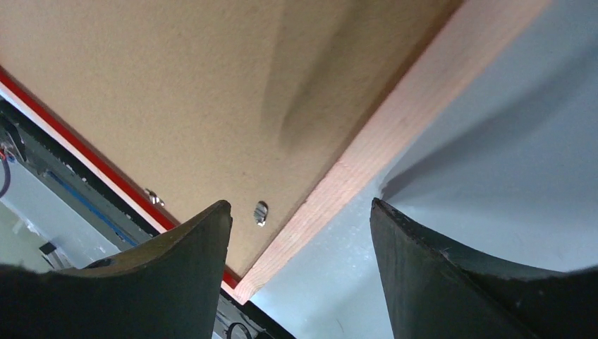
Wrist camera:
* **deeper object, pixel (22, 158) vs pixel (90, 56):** pixel (22, 158)
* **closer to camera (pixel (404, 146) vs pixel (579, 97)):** pixel (579, 97)
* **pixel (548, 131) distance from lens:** 10.0cm
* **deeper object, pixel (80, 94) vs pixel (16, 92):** pixel (16, 92)
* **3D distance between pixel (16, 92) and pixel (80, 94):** 12.5cm
